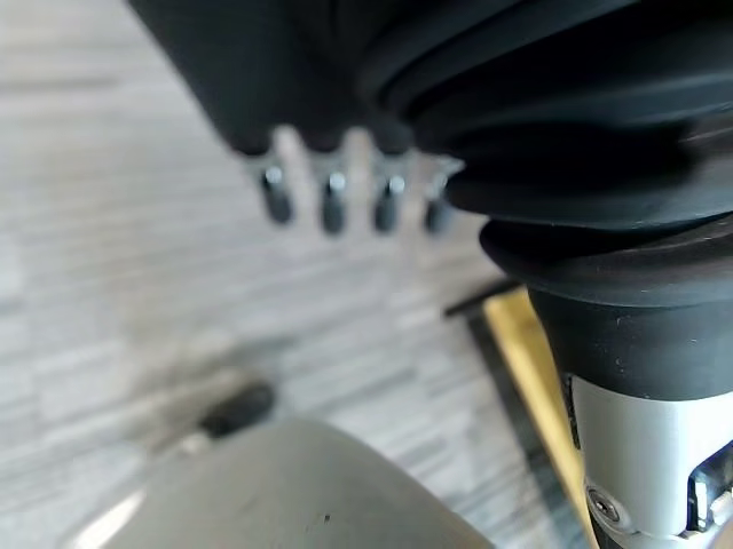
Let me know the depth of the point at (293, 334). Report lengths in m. 0.574 m.
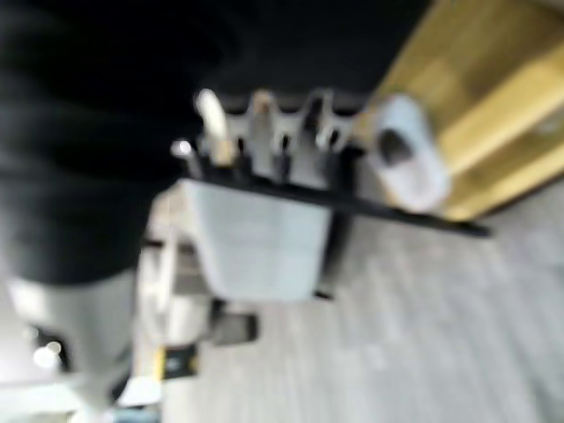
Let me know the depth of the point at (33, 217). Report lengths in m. 0.129 m.
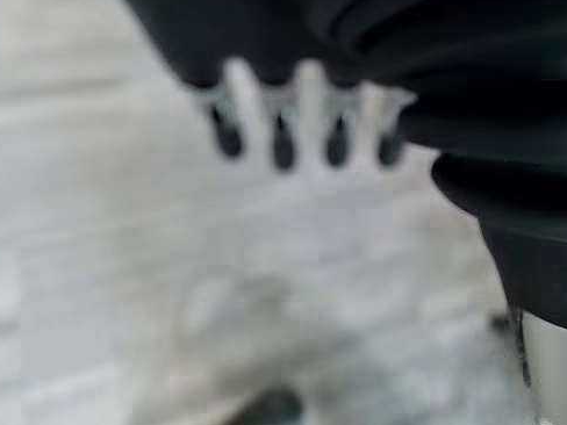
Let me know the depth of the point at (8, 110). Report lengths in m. 0.592 m.
